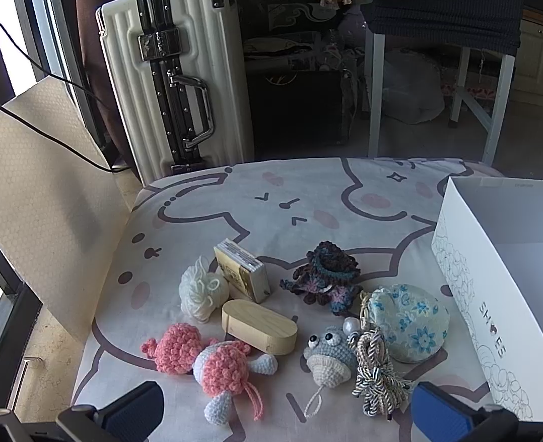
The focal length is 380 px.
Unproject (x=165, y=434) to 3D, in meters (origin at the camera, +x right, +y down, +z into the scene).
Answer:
(-0.110, 0.209, 0.324)

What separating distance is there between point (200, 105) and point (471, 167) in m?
0.53

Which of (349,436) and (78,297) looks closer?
(349,436)

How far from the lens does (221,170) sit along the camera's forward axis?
2.279 feet

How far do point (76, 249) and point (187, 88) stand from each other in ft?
1.11

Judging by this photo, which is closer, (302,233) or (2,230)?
(2,230)

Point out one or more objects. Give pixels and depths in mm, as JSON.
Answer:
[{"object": "blue floral pouch", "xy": [409, 322], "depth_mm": 372}, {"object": "dark crochet octopus", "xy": [325, 277], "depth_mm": 399}, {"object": "white suitcase", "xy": [178, 86], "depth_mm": 640}, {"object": "beige padded board", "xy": [31, 191], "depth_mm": 422}, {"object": "pink crochet doll", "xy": [213, 364], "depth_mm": 334}, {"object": "grey crochet frog", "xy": [327, 357], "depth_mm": 332}]

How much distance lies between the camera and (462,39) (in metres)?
0.74

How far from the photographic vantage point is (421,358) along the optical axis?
35.6 centimetres

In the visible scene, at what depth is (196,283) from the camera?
420 millimetres

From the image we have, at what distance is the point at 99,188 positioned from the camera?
1.968 ft

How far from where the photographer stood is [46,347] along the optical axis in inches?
19.47

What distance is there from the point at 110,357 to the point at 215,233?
0.24m

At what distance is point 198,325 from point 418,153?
36.00 inches

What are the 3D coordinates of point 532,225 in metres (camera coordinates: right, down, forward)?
(0.396, -0.012, 0.477)

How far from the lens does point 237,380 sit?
333 mm

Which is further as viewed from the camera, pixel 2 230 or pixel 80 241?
pixel 80 241

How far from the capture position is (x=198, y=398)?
1.161 ft
